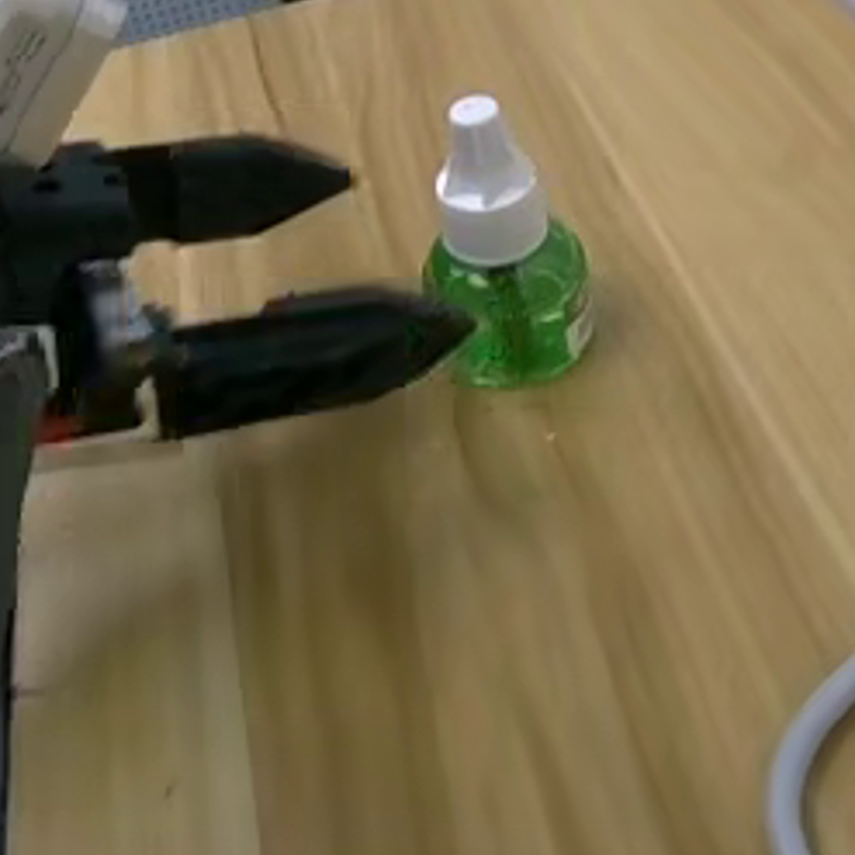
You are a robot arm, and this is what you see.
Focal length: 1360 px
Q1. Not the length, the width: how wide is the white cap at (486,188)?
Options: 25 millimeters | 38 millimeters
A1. 25 millimeters

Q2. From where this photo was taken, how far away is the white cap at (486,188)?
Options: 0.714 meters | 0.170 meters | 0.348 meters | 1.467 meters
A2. 0.348 meters

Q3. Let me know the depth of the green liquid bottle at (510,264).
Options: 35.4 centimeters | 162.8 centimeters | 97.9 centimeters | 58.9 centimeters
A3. 35.4 centimeters

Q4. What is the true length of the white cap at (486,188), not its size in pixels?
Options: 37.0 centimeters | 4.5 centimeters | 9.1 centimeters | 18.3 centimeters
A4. 4.5 centimeters

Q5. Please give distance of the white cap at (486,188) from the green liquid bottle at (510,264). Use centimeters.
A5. 2.1 centimeters

